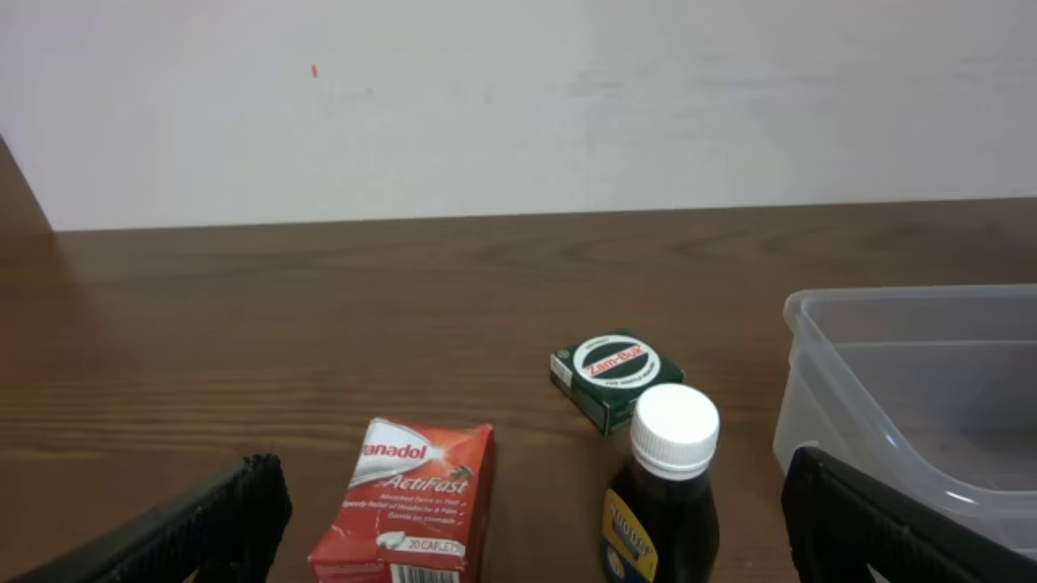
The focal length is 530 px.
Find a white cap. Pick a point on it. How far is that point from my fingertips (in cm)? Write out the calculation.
Where the fingertips would meet: pixel (517, 478), depth ≈ 9.5 cm
White cap: pixel (674, 428), depth ≈ 18.1 cm
Forward = object depth - fingertip depth = 18.1 - 9.5 = 8.6 cm
Right of the fingertips ≈ 5.3 cm
Down from the fingertips ≈ 1.3 cm
Straight-line distance = sqrt(forward^2 + right^2 + down^2) = sqrt(8.6^2 + 5.3^2 + 1.3^2) = 10.2 cm
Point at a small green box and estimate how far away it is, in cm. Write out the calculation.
Location: (610, 366)
Edges: (574, 401), (647, 344)
Size in pixels = sqrt((647 - 574)^2 + (401 - 344)^2) = 93 px
Physical size ≈ 6.3 cm
Distance from the camera = focal length * physical size / size in pixels = 530 * 6.3 / 93 = 35.9 cm
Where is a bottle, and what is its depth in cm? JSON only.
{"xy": [660, 528], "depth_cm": 19.8}
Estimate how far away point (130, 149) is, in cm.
60.6
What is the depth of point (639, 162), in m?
0.592
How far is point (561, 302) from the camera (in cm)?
46.3
